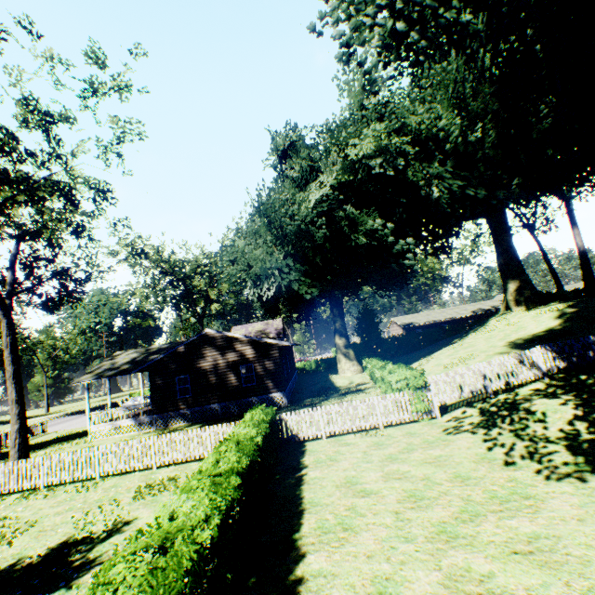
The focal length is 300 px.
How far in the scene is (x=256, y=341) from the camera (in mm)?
23047

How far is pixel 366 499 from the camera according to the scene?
759 centimetres

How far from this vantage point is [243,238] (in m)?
31.1

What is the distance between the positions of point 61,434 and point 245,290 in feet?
71.0

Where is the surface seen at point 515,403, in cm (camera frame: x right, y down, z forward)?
(877, 425, 1197)

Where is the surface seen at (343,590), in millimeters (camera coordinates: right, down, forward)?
(767, 4887, 4957)

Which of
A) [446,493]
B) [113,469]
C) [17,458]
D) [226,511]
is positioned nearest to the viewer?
[226,511]

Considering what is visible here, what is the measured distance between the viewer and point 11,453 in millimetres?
14625

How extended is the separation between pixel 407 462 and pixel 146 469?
11153mm

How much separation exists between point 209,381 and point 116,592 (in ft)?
65.4

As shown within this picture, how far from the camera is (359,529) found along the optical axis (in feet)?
21.2

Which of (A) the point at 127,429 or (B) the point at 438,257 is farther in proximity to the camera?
(B) the point at 438,257

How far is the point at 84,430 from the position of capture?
2808 centimetres

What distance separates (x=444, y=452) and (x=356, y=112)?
23.1 meters

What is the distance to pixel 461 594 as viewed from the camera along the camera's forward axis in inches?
177

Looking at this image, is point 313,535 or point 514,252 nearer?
point 313,535

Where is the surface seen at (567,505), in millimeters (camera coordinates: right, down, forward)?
(5482, 4218, 6039)

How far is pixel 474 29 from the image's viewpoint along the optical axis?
21.0 ft

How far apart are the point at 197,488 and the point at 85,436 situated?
84.3 feet

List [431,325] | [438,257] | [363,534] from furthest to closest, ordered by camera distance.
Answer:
[431,325], [438,257], [363,534]

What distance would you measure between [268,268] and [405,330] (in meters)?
37.9

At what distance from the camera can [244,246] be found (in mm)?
28859

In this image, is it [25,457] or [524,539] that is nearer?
[524,539]
